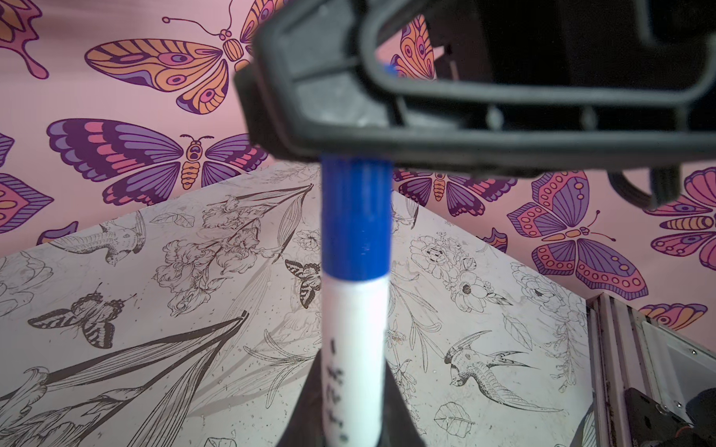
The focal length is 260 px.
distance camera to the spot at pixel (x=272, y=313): 14.4 in
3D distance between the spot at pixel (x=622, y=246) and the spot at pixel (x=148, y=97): 33.8 in
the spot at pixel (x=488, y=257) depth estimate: 22.5 in
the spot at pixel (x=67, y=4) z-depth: 11.3 in
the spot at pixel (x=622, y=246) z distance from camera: 20.4 in
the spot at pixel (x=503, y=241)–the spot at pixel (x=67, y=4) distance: 32.0 in
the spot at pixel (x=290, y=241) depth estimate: 18.7 in
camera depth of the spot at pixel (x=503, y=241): 25.1 in
